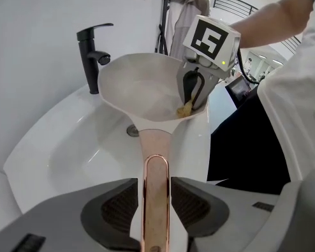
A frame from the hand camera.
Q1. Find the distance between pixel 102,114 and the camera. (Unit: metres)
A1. Estimated at 0.258 m.

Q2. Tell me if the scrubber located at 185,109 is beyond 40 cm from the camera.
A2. No

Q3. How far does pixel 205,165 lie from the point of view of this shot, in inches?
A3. About 6.2 in from the camera.

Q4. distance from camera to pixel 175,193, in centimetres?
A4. Around 8.5 cm.

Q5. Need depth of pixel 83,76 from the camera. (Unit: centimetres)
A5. About 25.8 cm from the camera.

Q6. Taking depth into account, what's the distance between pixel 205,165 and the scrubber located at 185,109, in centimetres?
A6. 13.5 cm

